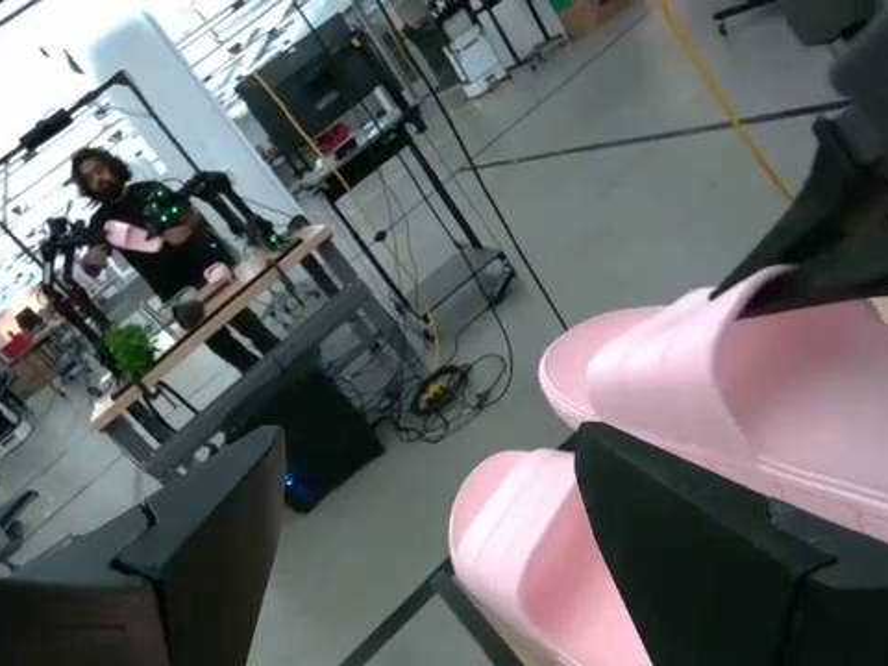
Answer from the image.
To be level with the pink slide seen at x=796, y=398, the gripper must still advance 0.136m.
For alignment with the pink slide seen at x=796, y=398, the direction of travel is right.
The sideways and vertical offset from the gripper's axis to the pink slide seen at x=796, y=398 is 0.173m to the right and 0.056m down.
